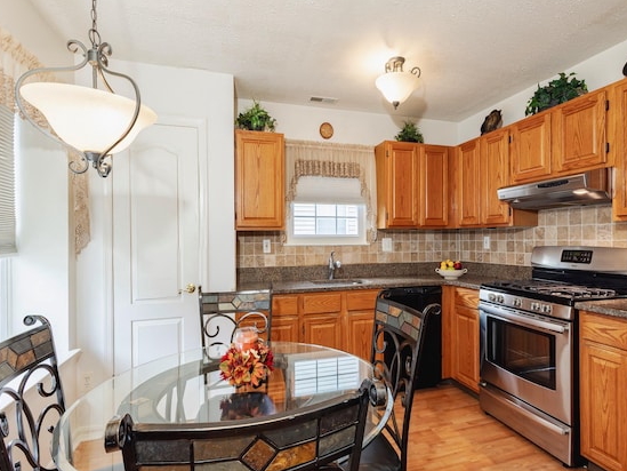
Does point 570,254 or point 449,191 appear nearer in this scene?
point 570,254

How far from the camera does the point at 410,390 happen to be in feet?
4.53

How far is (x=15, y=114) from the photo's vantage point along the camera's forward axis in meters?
1.96

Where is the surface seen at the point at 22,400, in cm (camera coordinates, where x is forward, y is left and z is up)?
(119, 102, -58)

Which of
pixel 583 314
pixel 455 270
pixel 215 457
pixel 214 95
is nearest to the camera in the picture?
pixel 215 457

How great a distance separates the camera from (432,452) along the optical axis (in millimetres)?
2153

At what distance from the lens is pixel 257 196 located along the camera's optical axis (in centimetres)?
293

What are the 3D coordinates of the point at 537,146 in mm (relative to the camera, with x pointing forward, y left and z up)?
(2634, -1696, 668)

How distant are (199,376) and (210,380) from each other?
0.07 metres

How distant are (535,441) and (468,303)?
40.6 inches

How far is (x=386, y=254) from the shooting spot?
3695 millimetres

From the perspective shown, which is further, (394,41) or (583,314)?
(394,41)

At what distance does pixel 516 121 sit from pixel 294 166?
2006mm

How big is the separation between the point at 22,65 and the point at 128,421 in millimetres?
2053

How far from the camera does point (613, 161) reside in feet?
7.02

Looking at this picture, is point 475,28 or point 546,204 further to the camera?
point 546,204

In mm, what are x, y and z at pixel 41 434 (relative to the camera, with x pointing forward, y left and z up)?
(1892, 1515, -1112)

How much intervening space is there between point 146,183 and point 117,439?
92.4 inches

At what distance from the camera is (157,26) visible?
7.11 ft

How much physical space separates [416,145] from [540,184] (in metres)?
1.22

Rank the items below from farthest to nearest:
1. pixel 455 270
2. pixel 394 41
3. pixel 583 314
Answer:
1. pixel 455 270
2. pixel 394 41
3. pixel 583 314

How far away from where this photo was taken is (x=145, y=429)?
572 mm

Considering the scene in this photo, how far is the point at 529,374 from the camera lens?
2274 millimetres
